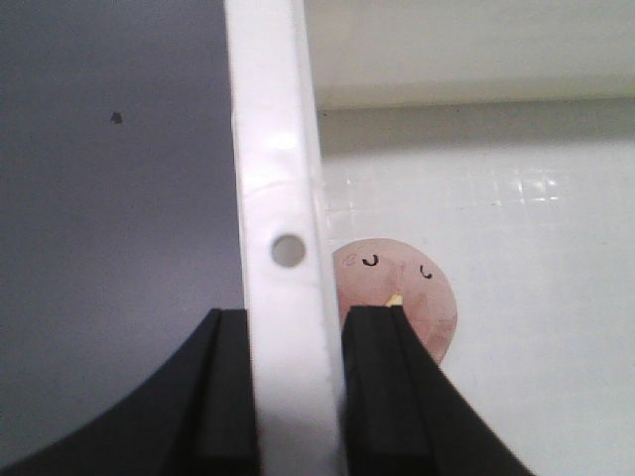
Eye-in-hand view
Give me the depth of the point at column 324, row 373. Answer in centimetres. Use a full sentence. The distance from the camera to the point at column 324, row 373 is 8.4 centimetres.
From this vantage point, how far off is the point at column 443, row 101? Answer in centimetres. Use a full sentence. In camera coordinates, the point at column 443, row 101 has a depth of 33.9 centimetres.
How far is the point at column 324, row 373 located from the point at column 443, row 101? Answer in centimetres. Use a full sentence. A straight line from the point at column 324, row 373 to the point at column 443, row 101 would be 29.0 centimetres long.
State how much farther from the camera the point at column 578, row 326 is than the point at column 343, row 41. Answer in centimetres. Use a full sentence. The depth of the point at column 578, row 326 minus the depth of the point at column 343, row 41 comes out to 9.5 centimetres.
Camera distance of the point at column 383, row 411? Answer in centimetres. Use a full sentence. The point at column 383, row 411 is at a depth of 7.5 centimetres.
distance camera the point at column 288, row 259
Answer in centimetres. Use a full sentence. Along the camera's viewing axis, the point at column 288, row 259 is 8.8 centimetres out.
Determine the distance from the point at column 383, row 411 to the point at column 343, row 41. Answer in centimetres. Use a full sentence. Taking depth into account, the point at column 383, row 411 and the point at column 343, row 41 are 21.6 centimetres apart.
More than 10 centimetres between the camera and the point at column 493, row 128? yes
